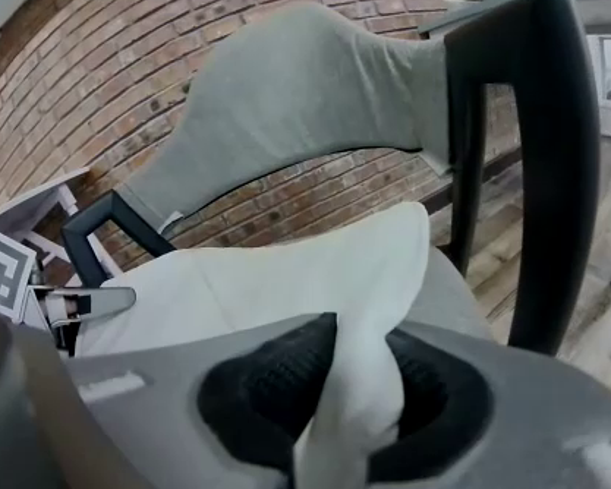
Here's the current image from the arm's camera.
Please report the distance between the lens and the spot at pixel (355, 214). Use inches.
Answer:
Close to 32.6 in.
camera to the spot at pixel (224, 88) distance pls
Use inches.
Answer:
The camera is 12.8 in from the spot at pixel (224, 88).
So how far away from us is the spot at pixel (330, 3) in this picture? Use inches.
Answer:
The depth is 16.9 in.
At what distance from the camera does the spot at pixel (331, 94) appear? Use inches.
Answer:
It's about 10.5 in away.
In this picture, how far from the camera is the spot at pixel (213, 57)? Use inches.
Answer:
Its depth is about 12.0 in.
